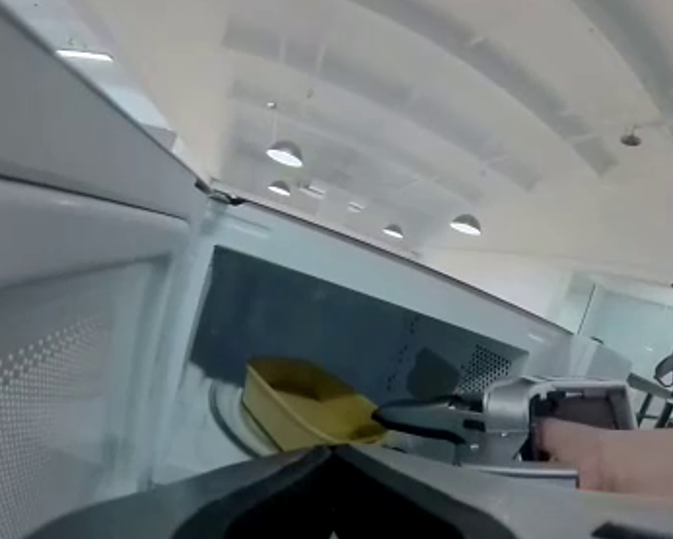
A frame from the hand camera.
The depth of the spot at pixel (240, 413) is 11.4 inches.
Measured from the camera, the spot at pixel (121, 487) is 5.1 inches away.
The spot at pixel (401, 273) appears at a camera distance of 8.1 inches.
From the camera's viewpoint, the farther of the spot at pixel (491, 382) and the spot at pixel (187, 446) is the spot at pixel (491, 382).
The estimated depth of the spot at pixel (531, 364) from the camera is 9.5 inches.
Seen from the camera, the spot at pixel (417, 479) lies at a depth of 2.8 inches.
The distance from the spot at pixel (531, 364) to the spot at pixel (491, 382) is 1.8 inches.
